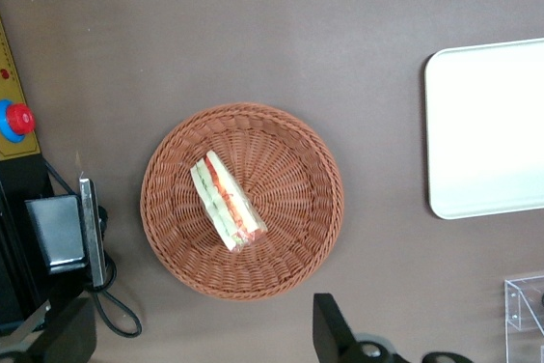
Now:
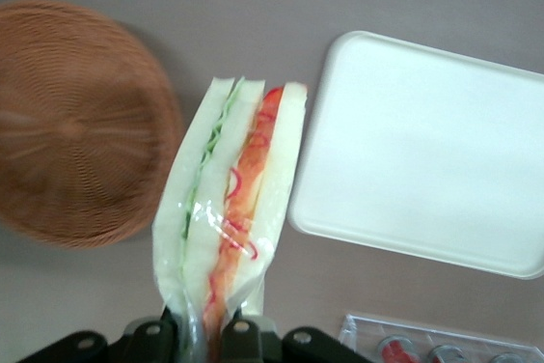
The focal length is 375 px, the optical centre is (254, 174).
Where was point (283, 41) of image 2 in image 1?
[384, 78]
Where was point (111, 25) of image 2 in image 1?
[269, 108]
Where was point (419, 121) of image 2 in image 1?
[506, 100]
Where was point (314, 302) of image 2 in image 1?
[473, 279]
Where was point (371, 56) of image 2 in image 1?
[454, 66]
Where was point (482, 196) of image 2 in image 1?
out of view
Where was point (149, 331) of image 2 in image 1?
on the gripper
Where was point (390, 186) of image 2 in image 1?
[502, 159]
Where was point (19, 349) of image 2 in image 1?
out of view
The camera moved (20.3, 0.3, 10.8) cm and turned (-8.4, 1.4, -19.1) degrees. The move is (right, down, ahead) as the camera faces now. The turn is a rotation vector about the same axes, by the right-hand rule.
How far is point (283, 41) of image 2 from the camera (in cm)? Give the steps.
In image 1: (384, 78)
Lens distortion: small
Without the rotation = (384, 78) rotated by (8.4, -1.4, 19.1) degrees = (413, 68)
Shift in x = 413 − 283 = 130 px
Pixels from centre = 413 − 254 = 159 px
Depth = (focal length × move right − pixels from centre × move ahead) ÷ shift = (375 × 20.3 − 159 × 10.8) ÷ 130 = (7612.5 − 1717.2) ÷ 130 = 5895.3 ÷ 130 = 45.3 cm
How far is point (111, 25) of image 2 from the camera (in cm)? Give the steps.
In image 1: (269, 108)
Lens distortion: small
Without the rotation = (269, 108) rotated by (8.4, -1.4, 19.1) degrees = (291, 58)
Shift in x = 291 − 111 = 180 px
Pixels from centre = 291 − 254 = 37 px
Depth = (focal length × move right − pixels from centre × move ahead) ÷ shift = (375 × 20.3 − 37 × 10.8) ÷ 180 = (7612.5 − 399.6) ÷ 180 = 7212.9 ÷ 180 = 40.1 cm
